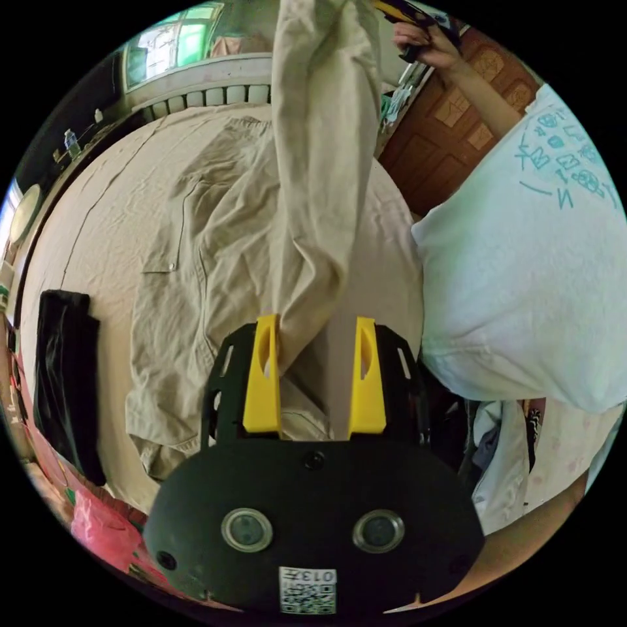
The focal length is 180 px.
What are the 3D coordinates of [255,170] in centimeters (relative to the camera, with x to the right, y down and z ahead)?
(-11.7, -28.7, 27.4)

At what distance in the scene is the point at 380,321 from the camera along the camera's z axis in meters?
0.29

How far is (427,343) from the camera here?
296 mm

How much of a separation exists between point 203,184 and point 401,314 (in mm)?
454

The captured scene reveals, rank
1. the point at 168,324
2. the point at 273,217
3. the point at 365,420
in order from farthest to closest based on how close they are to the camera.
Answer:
the point at 273,217
the point at 168,324
the point at 365,420

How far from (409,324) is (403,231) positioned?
0.694 feet

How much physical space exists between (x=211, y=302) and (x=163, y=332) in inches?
3.38

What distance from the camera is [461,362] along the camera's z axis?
8.95 inches

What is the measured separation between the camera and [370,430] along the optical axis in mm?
61

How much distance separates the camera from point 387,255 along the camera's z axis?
12.93 inches

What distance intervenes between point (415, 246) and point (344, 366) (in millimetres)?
308

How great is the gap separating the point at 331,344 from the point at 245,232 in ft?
0.69

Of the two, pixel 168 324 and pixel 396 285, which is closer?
pixel 168 324

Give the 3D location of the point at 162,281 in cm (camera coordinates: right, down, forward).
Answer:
(-23.0, -5.5, 21.2)

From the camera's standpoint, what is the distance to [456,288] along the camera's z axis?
9.42 inches

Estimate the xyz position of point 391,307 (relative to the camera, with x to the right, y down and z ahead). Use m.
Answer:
(0.133, -0.018, 0.306)

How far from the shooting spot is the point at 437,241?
28.4cm

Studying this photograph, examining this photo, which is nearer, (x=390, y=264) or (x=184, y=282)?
(x=184, y=282)

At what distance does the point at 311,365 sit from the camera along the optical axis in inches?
9.61

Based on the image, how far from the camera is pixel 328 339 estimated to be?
26.3 cm

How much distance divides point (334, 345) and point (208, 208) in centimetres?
31.3

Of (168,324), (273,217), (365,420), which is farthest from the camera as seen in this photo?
(273,217)
